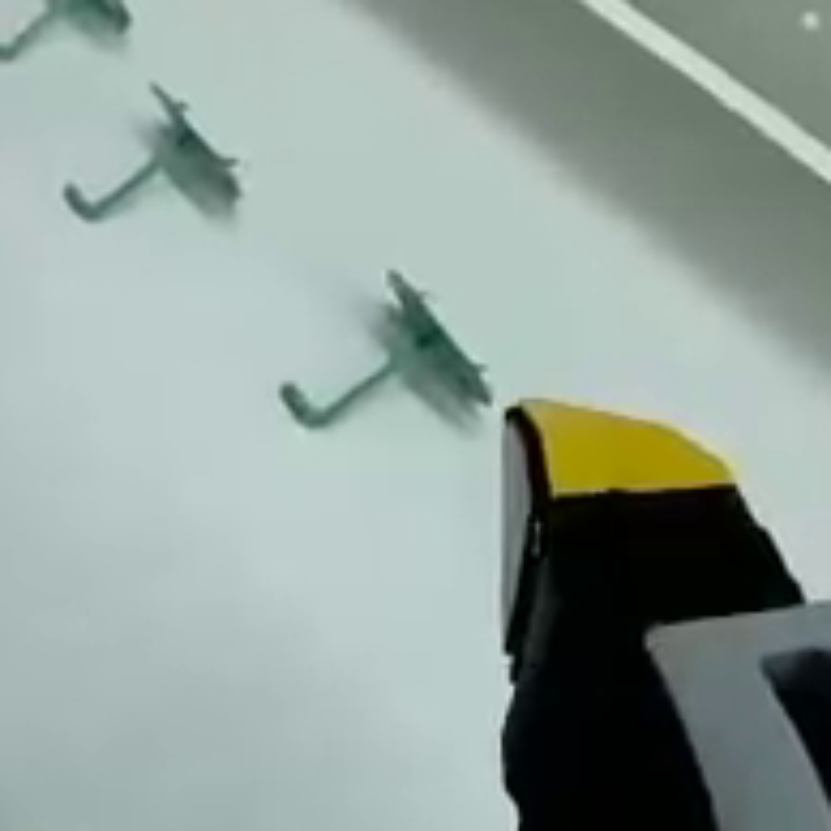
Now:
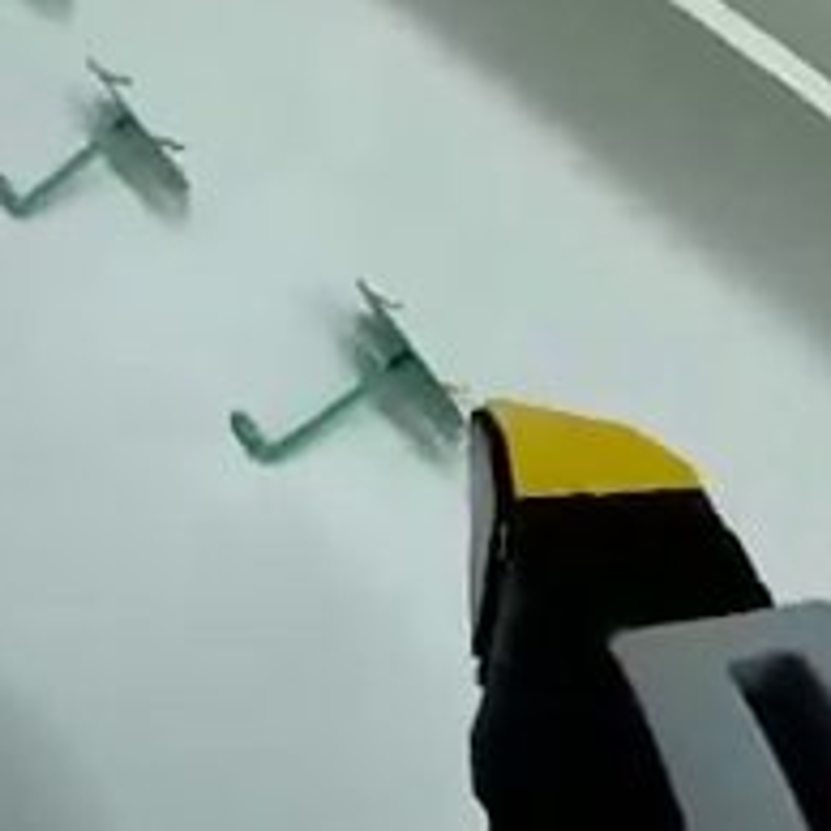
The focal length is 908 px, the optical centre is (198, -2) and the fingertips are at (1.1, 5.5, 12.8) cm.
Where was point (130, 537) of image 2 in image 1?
[197, 495]
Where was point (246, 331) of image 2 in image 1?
[291, 319]
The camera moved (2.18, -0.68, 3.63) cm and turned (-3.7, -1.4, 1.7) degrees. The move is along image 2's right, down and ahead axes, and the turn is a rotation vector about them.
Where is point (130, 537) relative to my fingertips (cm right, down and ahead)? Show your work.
In image 1: (197, 495)
Lens distortion: too large to triangulate
Estimated depth ≈ 16.4 cm
Right of the camera ≈ -1.4 cm
Down from the camera ≈ 11.2 cm
Offset = (right, down, depth) − fingertips = (-1.4, 11.2, 16.4) − (1.1, 5.5, 12.8) = (-2.5, 5.7, 3.6) cm
Is that point where the fingertips would close? no
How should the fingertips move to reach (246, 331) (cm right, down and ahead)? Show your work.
In image 1: (291, 319)
Lens distortion: small
With the camera's turn undone = (291, 319) rotated by (3.7, 1.4, -1.7) degrees = (320, 252)
Disparity in y = 252 − 331 = -79 px
Pixels from centre = 252 − (-2) = 254 px
Depth = (focal length × move down − pixels from centre × move ahead) / disparity = (908 × (-0.68) − 254 × 3.63) / (-79) = (-617.44 − 922.02) / (-79) = -1539.46 / (-79) = 19.5 cm
Right of the camera ≈ 1.1 cm
Down from the camera ≈ 7.5 cm
Offset = (right, down, depth) − fingertips = (1.1, 7.5, 19.5) − (1.1, 5.5, 12.8) = (0.0, 2.0, 6.7) cm
Is that point where the fingertips would close? no
